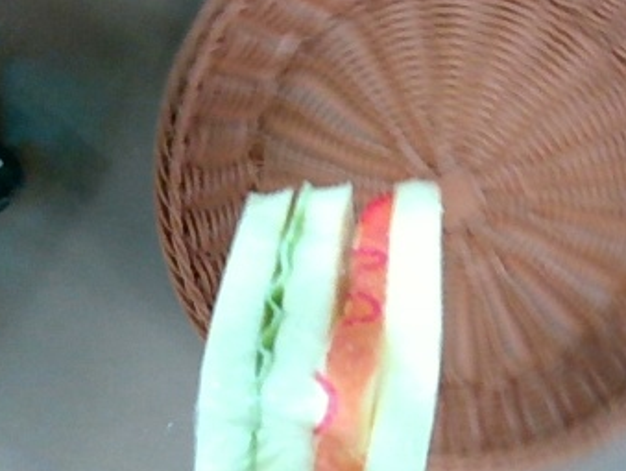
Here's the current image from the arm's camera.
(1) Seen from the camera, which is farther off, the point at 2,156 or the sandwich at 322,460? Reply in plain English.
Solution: Of the two, the point at 2,156 and the sandwich at 322,460, the farther is the point at 2,156.
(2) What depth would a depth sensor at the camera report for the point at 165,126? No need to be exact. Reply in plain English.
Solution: The depth of the point at 165,126 is 36 centimetres.
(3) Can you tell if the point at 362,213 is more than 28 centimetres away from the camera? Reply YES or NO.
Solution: NO
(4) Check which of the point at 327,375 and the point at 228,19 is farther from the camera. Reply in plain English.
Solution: From the camera's viewpoint, the farther of the point at 327,375 and the point at 228,19 is the point at 228,19.
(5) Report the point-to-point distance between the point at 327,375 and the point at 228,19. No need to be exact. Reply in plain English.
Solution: From the point at 327,375 to the point at 228,19 it is 24 centimetres.
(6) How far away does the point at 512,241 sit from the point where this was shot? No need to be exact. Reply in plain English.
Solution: Looking through the camera, the point at 512,241 is about 38 centimetres away.
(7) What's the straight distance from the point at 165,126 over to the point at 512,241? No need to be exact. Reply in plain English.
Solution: The actual distance between the point at 165,126 and the point at 512,241 is close to 19 centimetres.
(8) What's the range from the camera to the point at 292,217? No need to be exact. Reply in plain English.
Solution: From the lens, the point at 292,217 is about 16 centimetres away.
